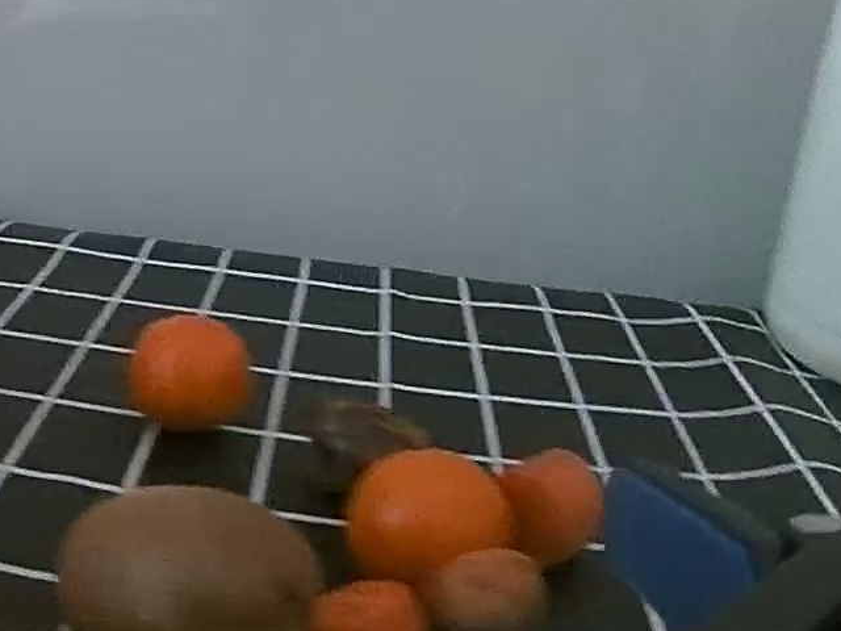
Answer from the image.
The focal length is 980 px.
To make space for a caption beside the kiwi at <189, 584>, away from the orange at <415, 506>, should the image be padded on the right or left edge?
left

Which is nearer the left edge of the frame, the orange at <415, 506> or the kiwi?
the kiwi

